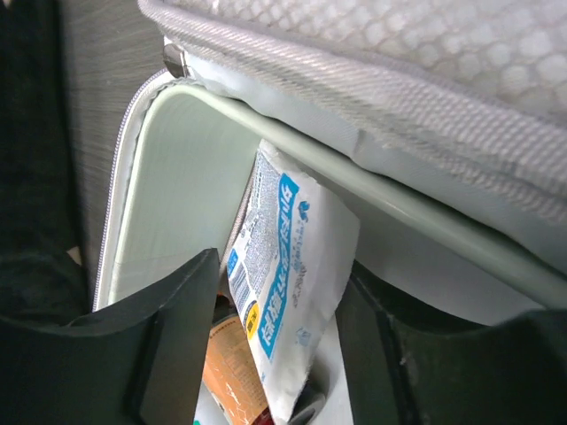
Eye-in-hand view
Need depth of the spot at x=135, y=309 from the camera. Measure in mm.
About 84 mm.
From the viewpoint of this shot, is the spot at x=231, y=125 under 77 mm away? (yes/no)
No.
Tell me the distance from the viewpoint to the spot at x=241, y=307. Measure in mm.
About 156 mm.
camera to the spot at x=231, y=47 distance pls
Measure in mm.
About 75 mm.
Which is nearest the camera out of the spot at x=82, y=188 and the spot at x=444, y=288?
The spot at x=444, y=288.
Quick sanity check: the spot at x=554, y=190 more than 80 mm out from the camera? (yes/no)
No.
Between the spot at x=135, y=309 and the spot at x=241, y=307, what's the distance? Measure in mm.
About 77 mm.
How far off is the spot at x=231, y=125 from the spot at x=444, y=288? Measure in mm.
About 118 mm.
